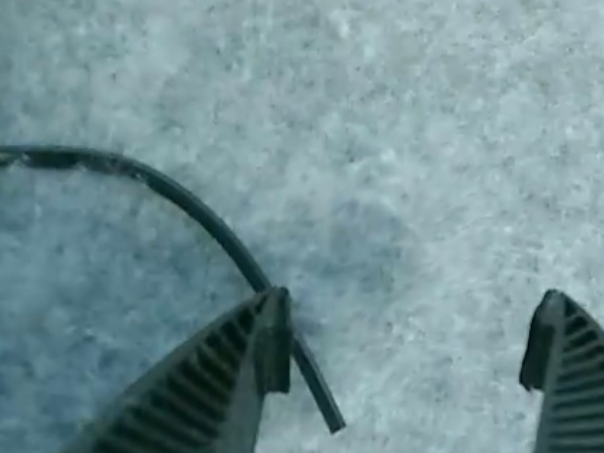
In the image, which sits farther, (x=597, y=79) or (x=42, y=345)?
(x=597, y=79)

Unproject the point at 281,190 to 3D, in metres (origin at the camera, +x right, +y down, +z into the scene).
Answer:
(-0.005, -0.009, 0.166)

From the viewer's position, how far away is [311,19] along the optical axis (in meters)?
0.178

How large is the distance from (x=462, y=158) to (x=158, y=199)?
0.080 meters

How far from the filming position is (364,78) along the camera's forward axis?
0.574ft

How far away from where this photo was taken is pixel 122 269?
15.8 centimetres

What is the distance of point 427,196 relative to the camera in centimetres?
16.8

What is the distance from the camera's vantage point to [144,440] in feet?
0.299

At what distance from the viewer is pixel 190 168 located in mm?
166

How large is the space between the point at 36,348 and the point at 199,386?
0.220 feet

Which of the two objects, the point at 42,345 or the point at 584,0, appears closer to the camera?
the point at 42,345

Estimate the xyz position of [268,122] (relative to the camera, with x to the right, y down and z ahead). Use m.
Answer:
(-0.009, -0.027, 0.170)

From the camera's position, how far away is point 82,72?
171 mm

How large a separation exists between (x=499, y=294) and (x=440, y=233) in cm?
2.1

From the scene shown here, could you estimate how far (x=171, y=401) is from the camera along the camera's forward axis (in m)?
0.097

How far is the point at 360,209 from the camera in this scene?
166 millimetres

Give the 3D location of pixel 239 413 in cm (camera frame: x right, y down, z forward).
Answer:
(-1.0, 2.9, 10.3)

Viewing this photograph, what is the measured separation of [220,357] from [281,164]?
0.070 metres

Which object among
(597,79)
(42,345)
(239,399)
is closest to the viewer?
(239,399)

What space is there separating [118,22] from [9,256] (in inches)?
2.62

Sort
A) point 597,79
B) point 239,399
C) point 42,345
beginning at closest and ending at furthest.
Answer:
point 239,399, point 42,345, point 597,79

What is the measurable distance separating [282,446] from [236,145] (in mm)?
74

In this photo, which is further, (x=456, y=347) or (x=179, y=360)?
(x=456, y=347)
